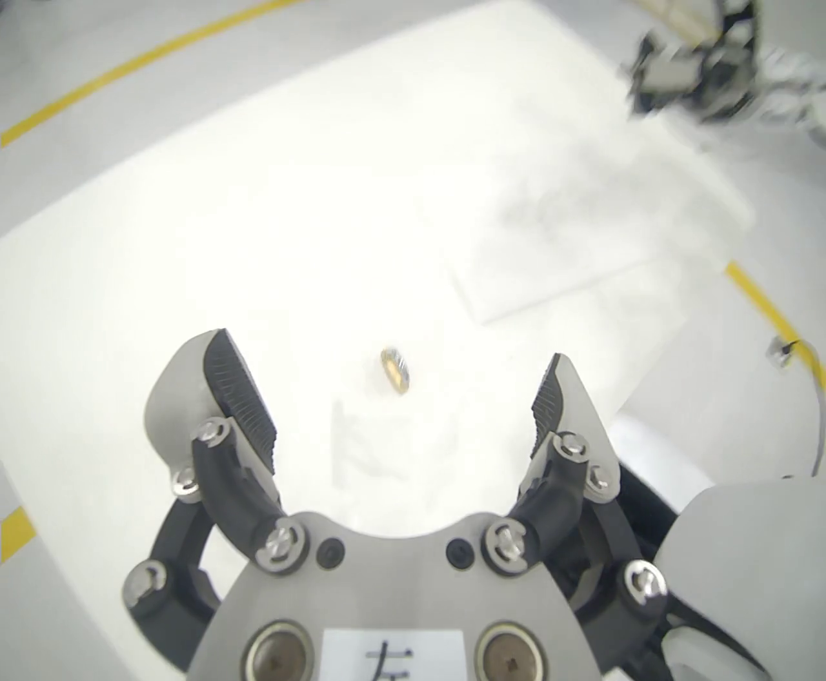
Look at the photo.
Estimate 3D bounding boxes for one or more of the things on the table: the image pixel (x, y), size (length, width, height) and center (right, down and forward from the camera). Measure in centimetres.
small gold metal object: [394, 366]; [4.3, 2.2, 2.8]; [-1.7, 3.1, 30.5] cm

